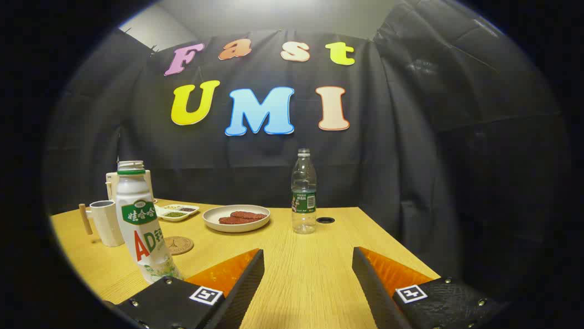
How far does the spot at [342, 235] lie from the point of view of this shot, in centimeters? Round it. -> 41
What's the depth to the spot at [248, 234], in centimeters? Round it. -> 42
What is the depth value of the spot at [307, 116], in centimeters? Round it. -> 85
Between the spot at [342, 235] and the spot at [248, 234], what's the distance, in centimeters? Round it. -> 24
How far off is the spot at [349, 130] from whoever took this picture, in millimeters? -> 844
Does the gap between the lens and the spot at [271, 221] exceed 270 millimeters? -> yes
